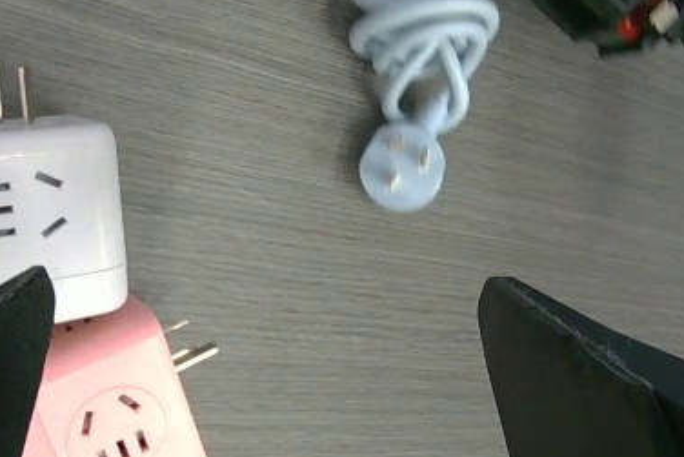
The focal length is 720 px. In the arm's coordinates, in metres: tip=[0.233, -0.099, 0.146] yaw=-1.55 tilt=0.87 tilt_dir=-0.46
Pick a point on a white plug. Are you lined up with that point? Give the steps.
White plug: at (10, 193)
Spot straight below the gripper: (102, 204)
Gap right in the image ≈ -0.040 m
Gap up in the image ≈ 0.013 m
Image right, in the arm's axes = (cos(yaw), sin(yaw)) = (cos(-1.55), sin(-1.55)) = (0.021, -1.000)
Image up, in the arm's axes = (-sin(yaw), cos(yaw)) = (1.000, 0.021)
Move = gap right × image right + gap up × image up = -0.040 × (0.021, -1.000) + 0.013 × (1.000, 0.021) = (0.012, 0.040) m
Goal = tip + move = (0.233, -0.099) + (0.012, 0.040) = (0.245, -0.059) m
Distance to move = √(0.012² + 0.040²) = 0.042 m
Lined up (within 0.02 m)? 0.042 ≥ 0.02, so no
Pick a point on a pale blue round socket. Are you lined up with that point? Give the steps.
Pale blue round socket: at (402, 164)
Spot straight below the gripper: (102, 204)
Gap right in the image ≈ 0.121 m
Gap up in the image ≈ 0.011 m
Image right, in the arm's axes = (cos(yaw), sin(yaw)) = (cos(-1.55), sin(-1.55)) = (0.021, -1.000)
Image up, in the arm's axes = (-sin(yaw), cos(yaw)) = (1.000, 0.021)
Move = gap right × image right + gap up × image up = 0.121 × (0.021, -1.000) + 0.011 × (1.000, 0.021) = (0.014, -0.121) m
Goal = tip + move = (0.233, -0.099) + (0.014, -0.121) = (0.247, -0.220) m
Distance to move = √(0.014² + (-0.121)²) = 0.122 m
Lined up (within 0.02 m)? 0.122 ≥ 0.02, so no
